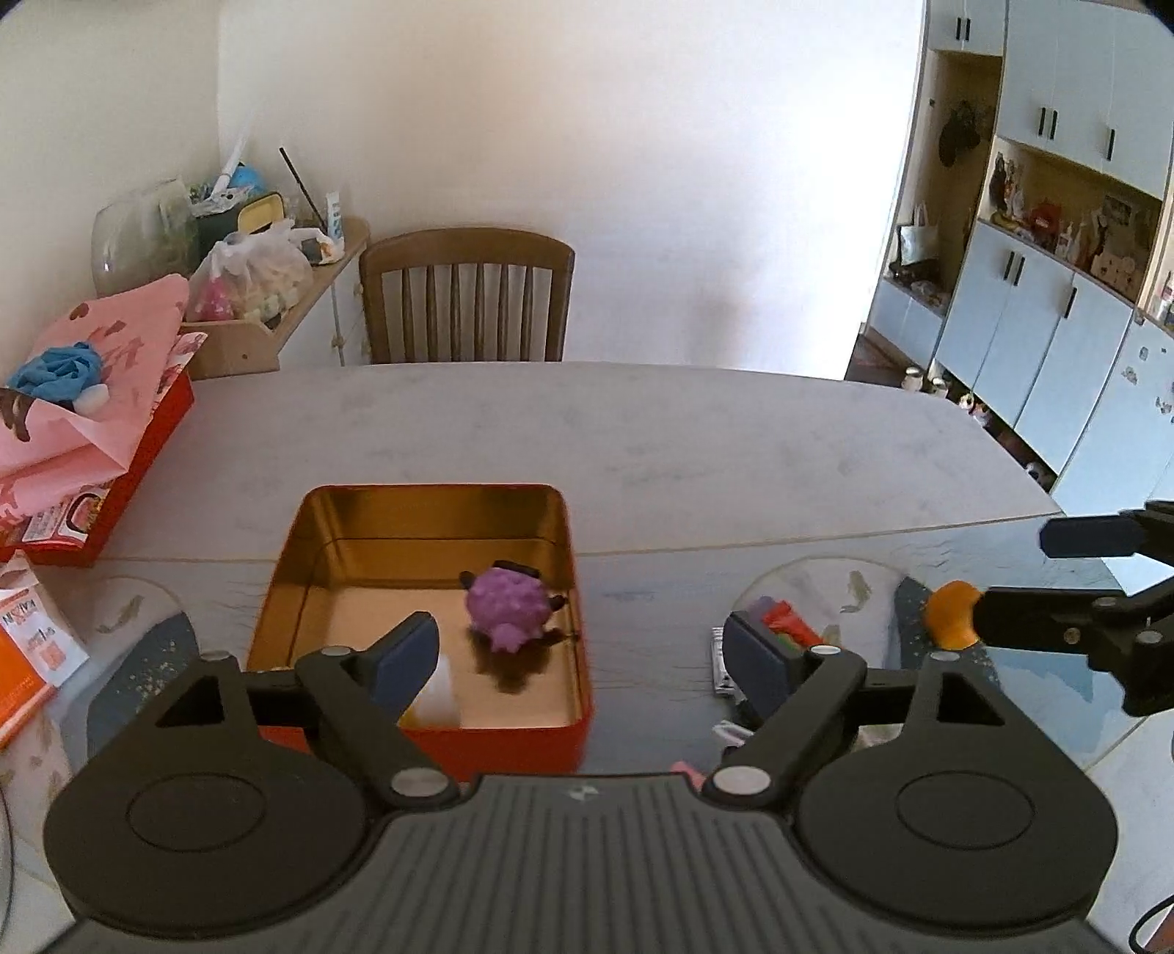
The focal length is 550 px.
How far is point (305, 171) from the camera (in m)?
0.946
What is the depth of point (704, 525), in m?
0.455
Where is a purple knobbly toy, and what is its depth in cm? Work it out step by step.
Location: (507, 601)
Endpoints: (480, 575), (541, 637)
Apparent span = √((541 − 480)² + (637 − 575)²) = 87 px
True span ≈ 5.3 cm
Depth = focal length × true span ÷ apparent span = 550 × 5.3 ÷ 87 = 33.5 cm
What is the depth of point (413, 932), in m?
0.035
